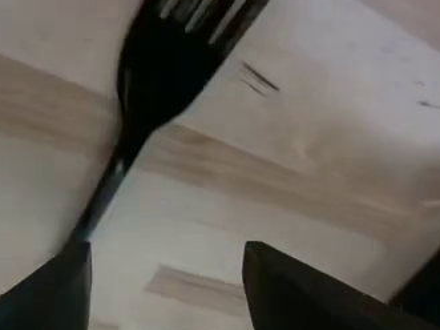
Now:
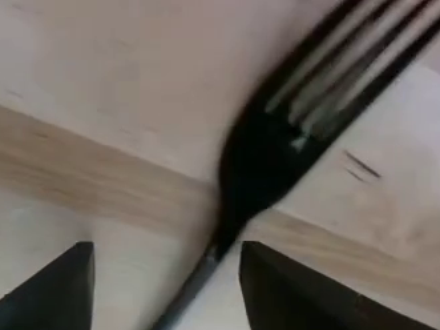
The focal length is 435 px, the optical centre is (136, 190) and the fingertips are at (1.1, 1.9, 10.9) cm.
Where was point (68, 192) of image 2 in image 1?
out of view
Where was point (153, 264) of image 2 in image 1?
[57, 179]
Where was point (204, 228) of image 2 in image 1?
[106, 141]
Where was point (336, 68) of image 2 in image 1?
out of view
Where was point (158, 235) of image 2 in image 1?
[60, 150]
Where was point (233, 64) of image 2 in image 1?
out of view
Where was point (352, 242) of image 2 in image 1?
[256, 158]
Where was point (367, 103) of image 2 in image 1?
[260, 9]
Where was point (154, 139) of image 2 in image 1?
[53, 49]
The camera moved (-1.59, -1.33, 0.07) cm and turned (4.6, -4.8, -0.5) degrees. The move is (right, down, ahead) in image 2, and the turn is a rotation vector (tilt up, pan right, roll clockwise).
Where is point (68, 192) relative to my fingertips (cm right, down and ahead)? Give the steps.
In image 1: out of view, so can't triangulate
Depth ≈ 11.2 cm
Right of the camera = (x - centre x) * depth / focal length = (68 - 136) * 11.2 / 435 = -1.8 cm
Down from the camera = (y - centre y) * depth / focal length = (192 - 190) * 11.2 / 435 = 0.1 cm
Offset = (right, down, depth) - fingertips = (-1.8, 0.1, 11.2) - (1.1, 1.9, 10.9) = (-2.9, -1.8, 0.3) cm
Between the fingers? maybe
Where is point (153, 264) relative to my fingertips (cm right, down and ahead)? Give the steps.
In image 1: (57, 179)
Lens distortion: small
With the camera's turn undone = (57, 179) rotated by (-4.6, 4.8, 0.5) degrees = (94, 213)
Shift in x = 94 - 153 = -59 px
Pixels from centre = 94 - 136 = -42 px
Depth = (focal length * move right - pixels from centre * move ahead) / shift = (435 * (-1.59) - (-42) * 0.07) / (-59) = (-691.65 - (-2.94)) / (-59) = -688.71 / (-59) = 11.7 cm
Right of the camera = (x - centre x) * depth / focal length = (153 - 136) * 11.7 / 435 = 0.5 cm
Down from the camera = (y - centre y) * depth / focal length = (264 - 190) * 11.7 / 435 = 2.0 cm
Offset = (right, down, depth) - fingertips = (0.5, 2.0, 11.7) - (1.1, 1.9, 10.9) = (-0.6, 0.1, 0.8) cm
Between the fingers? maybe
